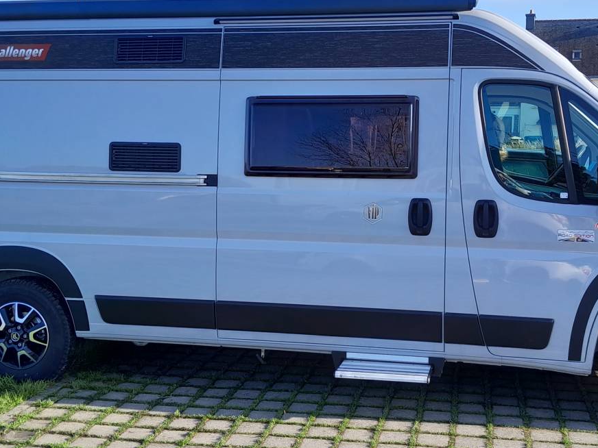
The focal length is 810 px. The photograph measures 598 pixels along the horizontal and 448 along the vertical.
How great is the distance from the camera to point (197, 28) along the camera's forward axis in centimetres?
554

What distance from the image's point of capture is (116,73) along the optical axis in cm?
563

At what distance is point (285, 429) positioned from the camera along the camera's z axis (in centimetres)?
499

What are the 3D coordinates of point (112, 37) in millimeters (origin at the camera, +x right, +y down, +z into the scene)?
(-1302, -1311, 5665)

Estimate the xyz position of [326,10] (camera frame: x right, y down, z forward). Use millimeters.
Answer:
(179, -1406, 5264)

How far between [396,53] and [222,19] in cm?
123

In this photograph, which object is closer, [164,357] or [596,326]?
[596,326]

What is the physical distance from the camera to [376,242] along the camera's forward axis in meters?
5.18

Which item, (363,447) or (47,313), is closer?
(363,447)

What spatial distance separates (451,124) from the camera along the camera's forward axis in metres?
5.08

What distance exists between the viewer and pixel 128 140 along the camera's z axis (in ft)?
18.2

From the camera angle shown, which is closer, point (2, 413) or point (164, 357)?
point (2, 413)

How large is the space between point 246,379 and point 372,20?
2.73 metres

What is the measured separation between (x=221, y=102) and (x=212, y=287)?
4.09 ft

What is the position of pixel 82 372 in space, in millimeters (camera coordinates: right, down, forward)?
(-1604, 1104, 6139)

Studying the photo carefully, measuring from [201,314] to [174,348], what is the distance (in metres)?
1.41

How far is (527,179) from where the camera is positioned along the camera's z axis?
16.4 ft

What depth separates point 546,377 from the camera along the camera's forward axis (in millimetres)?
6044

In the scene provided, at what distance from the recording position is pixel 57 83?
5.72 metres

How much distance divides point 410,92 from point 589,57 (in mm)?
50665

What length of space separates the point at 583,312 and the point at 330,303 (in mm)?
1583
